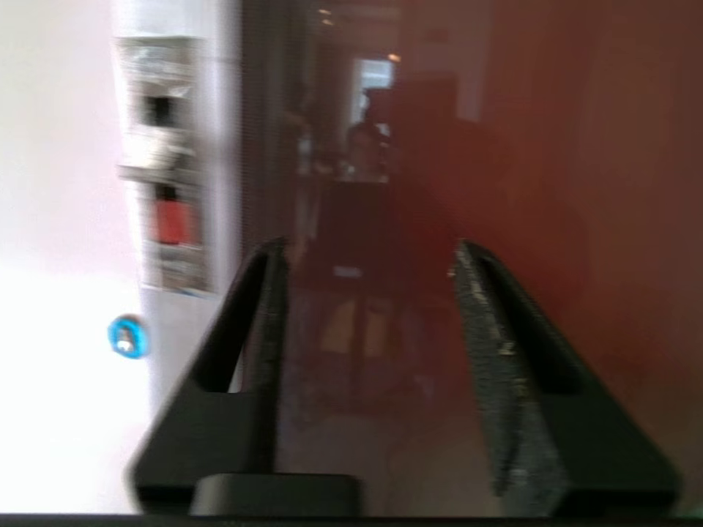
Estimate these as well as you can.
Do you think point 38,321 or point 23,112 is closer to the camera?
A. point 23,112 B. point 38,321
A
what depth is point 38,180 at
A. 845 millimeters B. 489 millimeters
B
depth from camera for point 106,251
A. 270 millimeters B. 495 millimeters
B
